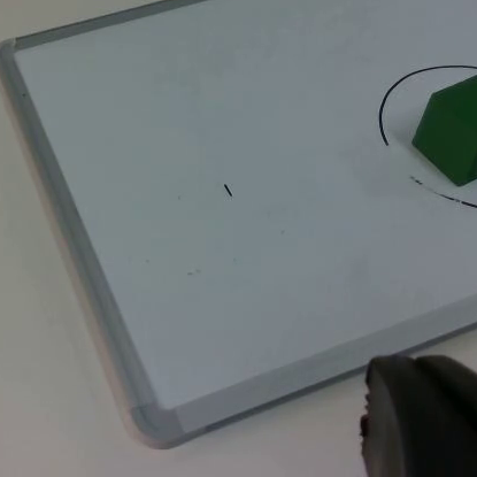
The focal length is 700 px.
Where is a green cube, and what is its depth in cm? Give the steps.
Position in the image: (459, 131)
Edges: (455, 84), (455, 184)
Apparent span = 184 − 84 = 100 px
Real span ≈ 6.9 cm
Distance from the camera = focal length × real span ÷ apparent span = 700 × 6.9 ÷ 100 = 48.3 cm
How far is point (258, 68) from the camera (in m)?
0.594
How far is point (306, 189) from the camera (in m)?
0.504
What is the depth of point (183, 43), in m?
0.620
